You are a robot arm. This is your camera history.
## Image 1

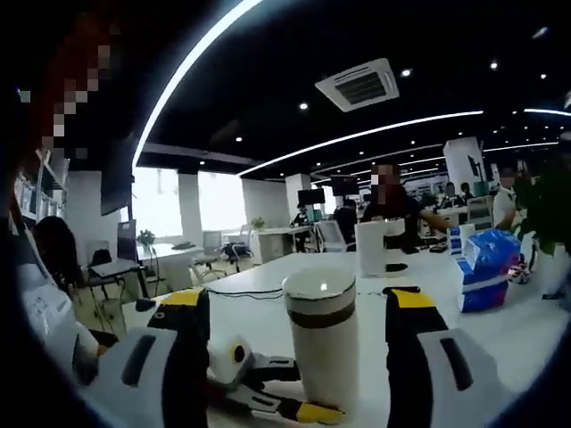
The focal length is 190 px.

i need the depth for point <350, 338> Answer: Roughly 0.12 metres from the viewpoint.
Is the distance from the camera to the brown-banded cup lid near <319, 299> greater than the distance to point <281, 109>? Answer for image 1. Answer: no
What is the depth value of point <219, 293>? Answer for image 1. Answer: Close to 0.67 metres.
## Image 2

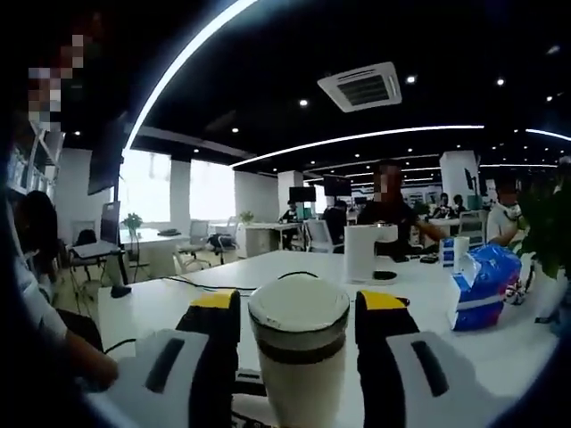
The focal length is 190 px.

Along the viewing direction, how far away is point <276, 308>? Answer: I'd say 0.09 metres.
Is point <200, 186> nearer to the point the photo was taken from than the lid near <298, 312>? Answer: no
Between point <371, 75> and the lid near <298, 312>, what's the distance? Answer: I'd say 2.61 metres.
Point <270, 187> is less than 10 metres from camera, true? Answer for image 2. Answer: yes
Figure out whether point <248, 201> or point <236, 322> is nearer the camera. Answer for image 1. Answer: The nearer one is point <236, 322>.
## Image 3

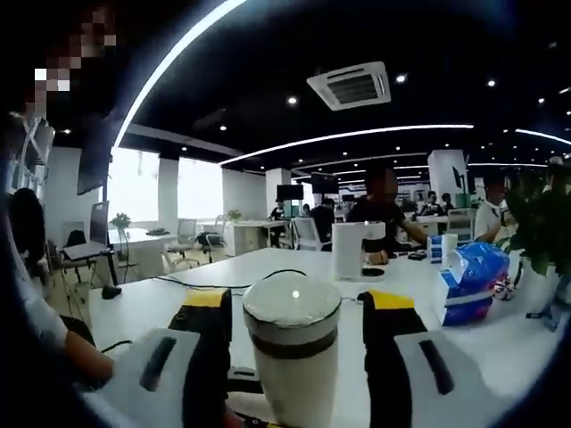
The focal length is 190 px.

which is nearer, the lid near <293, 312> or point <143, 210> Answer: Should be the lid near <293, 312>.
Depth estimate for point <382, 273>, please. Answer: Estimated at 0.64 metres.
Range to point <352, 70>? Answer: About 1.78 metres from the camera.
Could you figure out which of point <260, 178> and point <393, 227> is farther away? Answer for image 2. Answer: I think point <260, 178>.
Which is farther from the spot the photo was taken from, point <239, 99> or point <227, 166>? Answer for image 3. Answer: Point <227, 166> sits farther back.
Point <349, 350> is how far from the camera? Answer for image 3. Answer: Somewhere near 0.27 metres.
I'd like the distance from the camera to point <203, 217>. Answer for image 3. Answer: I'd estimate 5.23 metres.
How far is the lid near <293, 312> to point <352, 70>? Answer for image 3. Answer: Roughly 2.54 metres in a straight line.
